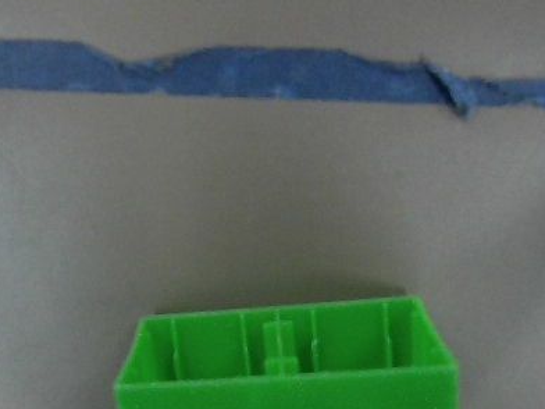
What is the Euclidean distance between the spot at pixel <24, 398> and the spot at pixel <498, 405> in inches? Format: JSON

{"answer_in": 4.6}

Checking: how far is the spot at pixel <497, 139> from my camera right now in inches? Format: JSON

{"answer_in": 5.5}

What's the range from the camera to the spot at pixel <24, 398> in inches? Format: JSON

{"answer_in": 6.1}

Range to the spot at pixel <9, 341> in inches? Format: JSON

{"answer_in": 6.0}

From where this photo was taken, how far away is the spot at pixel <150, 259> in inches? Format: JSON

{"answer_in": 5.8}

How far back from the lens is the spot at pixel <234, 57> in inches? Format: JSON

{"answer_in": 5.3}

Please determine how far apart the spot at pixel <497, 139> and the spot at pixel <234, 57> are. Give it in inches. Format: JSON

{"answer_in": 2.3}

